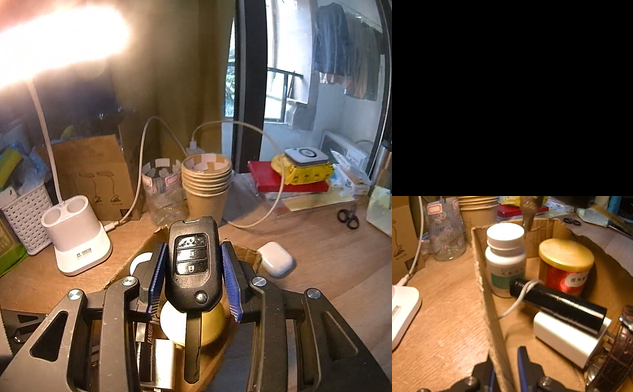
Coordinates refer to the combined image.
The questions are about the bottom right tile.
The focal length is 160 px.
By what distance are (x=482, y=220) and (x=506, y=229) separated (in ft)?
0.431

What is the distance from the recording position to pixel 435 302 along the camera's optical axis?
177 millimetres

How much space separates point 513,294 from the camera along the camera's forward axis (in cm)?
14.3

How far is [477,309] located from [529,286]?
72 mm

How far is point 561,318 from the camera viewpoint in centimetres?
11.6

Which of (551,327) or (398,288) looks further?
(398,288)

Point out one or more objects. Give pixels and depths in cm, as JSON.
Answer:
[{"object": "wooden desk", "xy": [445, 306], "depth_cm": 17.4}, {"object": "white charger block", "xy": [568, 336], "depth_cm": 10.9}, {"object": "black flashlight", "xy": [560, 303], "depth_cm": 11.4}, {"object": "gold-lidded jar", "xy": [565, 265], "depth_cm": 12.7}, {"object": "brown-strapped watch", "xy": [623, 346], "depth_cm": 7.5}, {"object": "white pill bottle", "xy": [505, 257], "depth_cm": 13.8}]

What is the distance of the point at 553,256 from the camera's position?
0.135m

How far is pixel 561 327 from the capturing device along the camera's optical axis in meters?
0.116

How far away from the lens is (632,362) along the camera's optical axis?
71 mm

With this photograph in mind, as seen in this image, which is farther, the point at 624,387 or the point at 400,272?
the point at 400,272

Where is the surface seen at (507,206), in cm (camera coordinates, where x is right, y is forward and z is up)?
(-1.3, 40.4, 25.6)

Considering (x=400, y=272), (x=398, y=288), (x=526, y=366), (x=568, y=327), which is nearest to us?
(x=526, y=366)

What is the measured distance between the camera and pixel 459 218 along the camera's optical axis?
0.222m

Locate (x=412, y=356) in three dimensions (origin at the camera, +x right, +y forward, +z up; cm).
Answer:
(-9.9, 12.2, -6.0)

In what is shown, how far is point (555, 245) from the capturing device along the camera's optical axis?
152 mm

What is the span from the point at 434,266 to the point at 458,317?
5.17 inches

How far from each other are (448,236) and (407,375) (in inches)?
8.03
